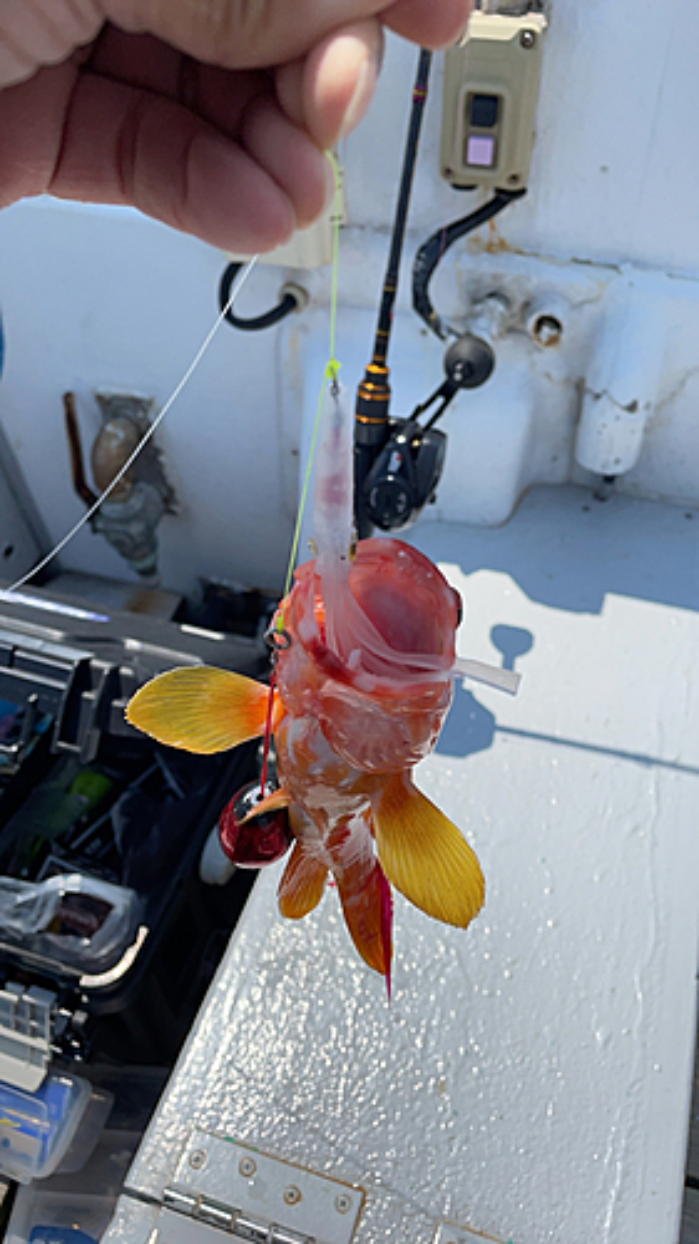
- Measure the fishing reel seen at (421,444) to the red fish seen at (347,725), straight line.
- Approx. 12.8 inches.
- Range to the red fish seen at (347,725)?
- Approx. 18.6 inches.
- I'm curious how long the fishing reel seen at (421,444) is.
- Approx. 5.5 inches.
